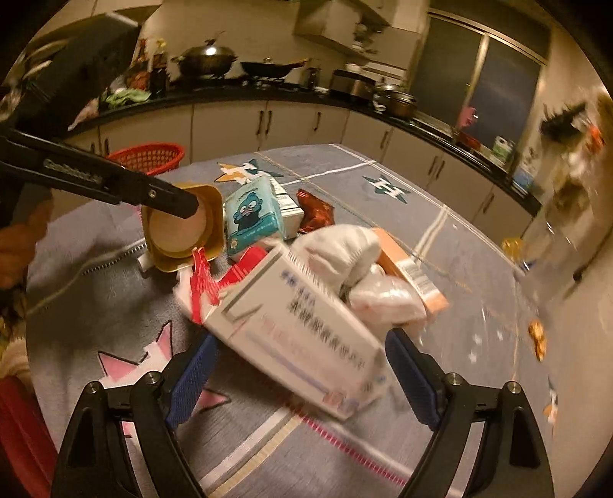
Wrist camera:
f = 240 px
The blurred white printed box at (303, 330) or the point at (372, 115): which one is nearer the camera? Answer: the blurred white printed box at (303, 330)
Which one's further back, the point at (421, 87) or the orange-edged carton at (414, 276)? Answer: the point at (421, 87)
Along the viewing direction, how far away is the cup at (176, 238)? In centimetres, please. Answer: about 16.5 cm
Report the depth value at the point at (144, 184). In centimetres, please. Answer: about 10.9 cm
